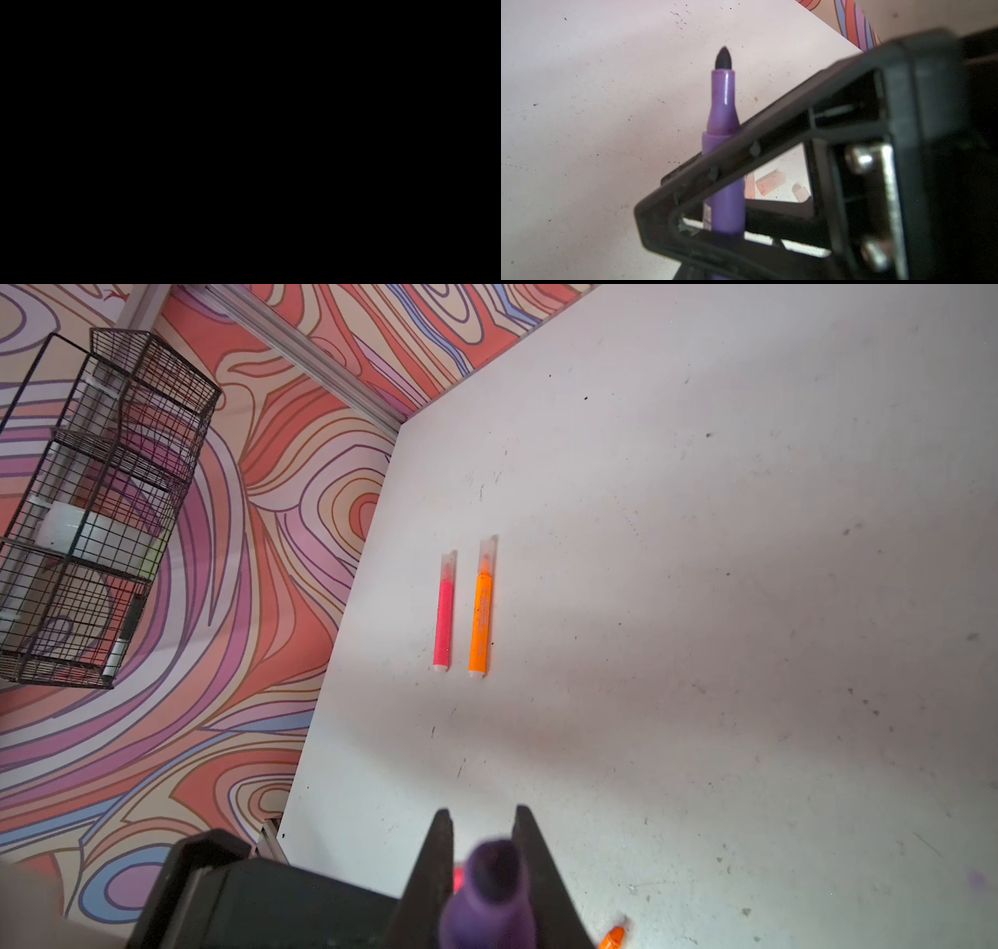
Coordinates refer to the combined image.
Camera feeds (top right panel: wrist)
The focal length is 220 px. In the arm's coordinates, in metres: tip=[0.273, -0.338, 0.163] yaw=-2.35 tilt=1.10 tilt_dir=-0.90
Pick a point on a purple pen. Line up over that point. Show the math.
Purple pen: pixel (724, 126)
Where the gripper would land: (700, 276)
Gap right in the image ≈ -0.014 m (measured in the arm's xy plane; from this camera angle, the point appears right of the landing spot)
Gap up in the image ≈ 0.034 m
Image right, in the arm's axes = (cos(yaw), sin(yaw)) = (cos(-2.35), sin(-2.35)) = (-0.703, -0.711)
Image up, in the arm's axes = (-sin(yaw), cos(yaw)) = (0.711, -0.703)
Move = gap right * image right + gap up * image up = -0.014 * (-0.703, -0.711) + 0.034 * (0.711, -0.703) = (0.034, -0.014) m
New position = tip + move = (0.273, -0.338) + (0.034, -0.014) = (0.307, -0.352) m
Length of the move = sqrt(0.034^2 + (-0.014)^2) = 0.037 m
Lined up before the move (within 0.02 m)? 0.037 >= 0.02, so no
